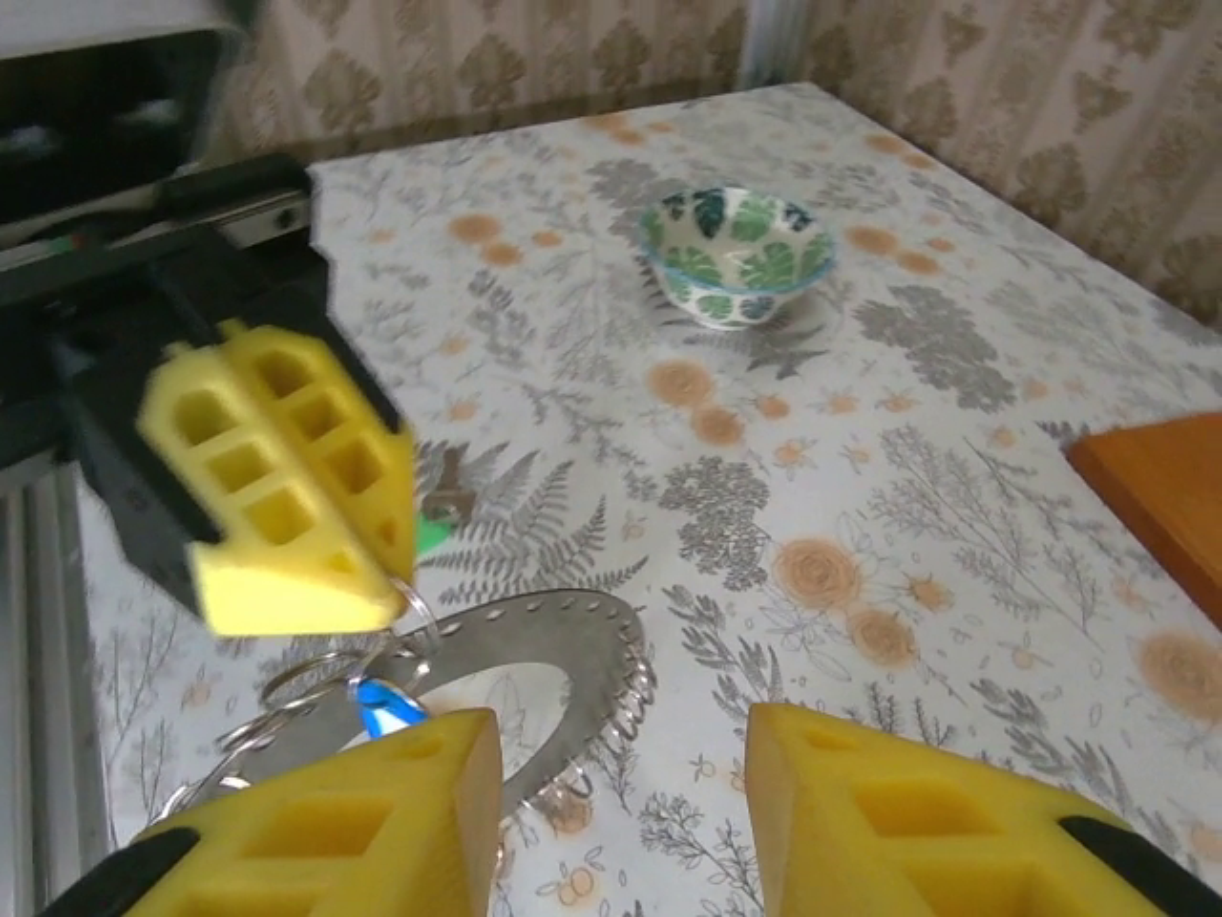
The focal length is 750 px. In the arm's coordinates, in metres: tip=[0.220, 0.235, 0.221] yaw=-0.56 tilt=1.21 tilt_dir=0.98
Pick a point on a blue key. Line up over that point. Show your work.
Blue key: at (386, 707)
Spot straight below the gripper: below the picture
Offset right in the picture ≈ -0.044 m
Offset up in the picture ≈ 0.031 m
Picture right, in the arm's axes = (cos(yaw), sin(yaw)) = (cos(-0.56), sin(-0.56)) = (0.847, -0.531)
Picture up, in the arm's axes = (-sin(yaw), cos(yaw)) = (0.531, 0.847)
Move = offset right × picture right + offset up × picture up = -0.044 × (0.847, -0.531) + 0.031 × (0.531, 0.847) = (-0.021, 0.050) m
Target = tip + move = (0.220, 0.235) + (-0.021, 0.050) = (0.199, 0.285) m
Distance to move = √((-0.021)² + 0.050²) = 0.054 m
Lined up to begin with (within 0.02 m)? 0.054 ≥ 0.02, so no
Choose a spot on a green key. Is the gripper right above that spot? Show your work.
Green key: at (436, 541)
Spot straight below the gripper: below the picture
Offset right in the picture ≈ -0.072 m
Offset up in the picture ≈ 0.185 m
Picture right, in the arm's axes = (cos(yaw), sin(yaw)) = (cos(-0.56), sin(-0.56)) = (0.847, -0.531)
Picture up, in the arm's axes = (-sin(yaw), cos(yaw)) = (0.531, 0.847)
Move = offset right × picture right + offset up × picture up = -0.072 × (0.847, -0.531) + 0.185 × (0.531, 0.847) = (0.037, 0.195) m
Target = tip + move = (0.220, 0.235) + (0.037, 0.195) = (0.257, 0.430) m
Distance to move = √(0.037² + 0.195²) = 0.198 m
Lined up (within 0.02 m)? 0.198 ≥ 0.02, so no
